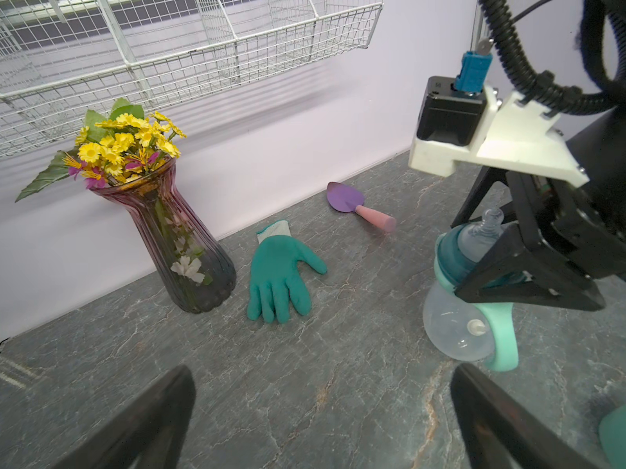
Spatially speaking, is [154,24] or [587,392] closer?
[587,392]

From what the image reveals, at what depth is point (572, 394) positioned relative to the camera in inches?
10.03

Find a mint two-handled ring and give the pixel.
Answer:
(502,336)

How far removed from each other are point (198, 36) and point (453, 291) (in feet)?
1.654

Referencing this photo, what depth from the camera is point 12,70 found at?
355 mm

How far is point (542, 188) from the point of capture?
0.150m

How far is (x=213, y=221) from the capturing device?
562 millimetres

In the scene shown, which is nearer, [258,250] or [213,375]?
[213,375]

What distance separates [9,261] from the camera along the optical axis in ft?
1.424

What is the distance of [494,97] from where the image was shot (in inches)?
5.55

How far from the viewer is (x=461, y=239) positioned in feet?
0.668

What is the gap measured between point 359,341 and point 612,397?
243 mm

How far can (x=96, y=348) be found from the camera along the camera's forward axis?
40.5cm

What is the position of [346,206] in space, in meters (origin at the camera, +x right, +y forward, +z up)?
(0.069, 0.541, 0.053)

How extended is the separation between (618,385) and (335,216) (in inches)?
16.36

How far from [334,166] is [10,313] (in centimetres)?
66.8

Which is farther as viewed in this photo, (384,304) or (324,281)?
(324,281)

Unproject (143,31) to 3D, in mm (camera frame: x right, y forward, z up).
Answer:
(-252, 392, 283)
